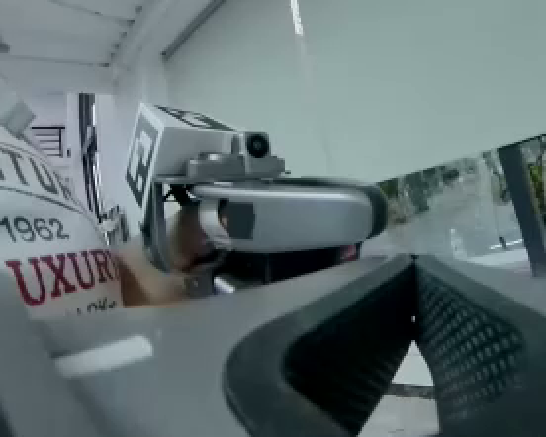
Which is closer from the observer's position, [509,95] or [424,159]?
[509,95]

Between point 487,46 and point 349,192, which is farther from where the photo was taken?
point 487,46

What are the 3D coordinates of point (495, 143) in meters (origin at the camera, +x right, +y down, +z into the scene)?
(0.786, -0.233, 0.857)

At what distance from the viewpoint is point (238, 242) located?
0.580 ft

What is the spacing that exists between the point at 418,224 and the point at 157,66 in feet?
8.606

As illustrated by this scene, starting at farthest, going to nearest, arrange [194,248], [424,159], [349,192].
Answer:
[424,159] > [194,248] > [349,192]

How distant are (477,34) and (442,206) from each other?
0.778 metres

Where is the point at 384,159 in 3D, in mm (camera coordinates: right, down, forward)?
(466, -242, 1228)

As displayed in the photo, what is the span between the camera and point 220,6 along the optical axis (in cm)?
188.9

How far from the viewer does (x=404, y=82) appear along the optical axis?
1.048 m

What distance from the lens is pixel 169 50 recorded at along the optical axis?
2548 mm

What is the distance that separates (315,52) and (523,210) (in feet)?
3.987

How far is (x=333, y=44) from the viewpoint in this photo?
4.138 feet

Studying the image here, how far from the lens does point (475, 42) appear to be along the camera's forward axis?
2.547 ft

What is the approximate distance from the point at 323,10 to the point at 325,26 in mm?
90

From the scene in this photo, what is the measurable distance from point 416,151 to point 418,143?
0.116ft

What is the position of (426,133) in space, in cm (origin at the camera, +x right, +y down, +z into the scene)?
(58.8, -31.8, 104.8)

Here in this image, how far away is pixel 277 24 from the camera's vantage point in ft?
4.944

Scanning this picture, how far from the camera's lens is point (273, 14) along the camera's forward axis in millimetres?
1514

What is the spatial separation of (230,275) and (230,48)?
200.3 cm

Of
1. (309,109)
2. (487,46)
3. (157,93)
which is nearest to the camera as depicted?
(487,46)

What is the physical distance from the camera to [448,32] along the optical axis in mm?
843

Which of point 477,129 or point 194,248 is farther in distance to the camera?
point 477,129
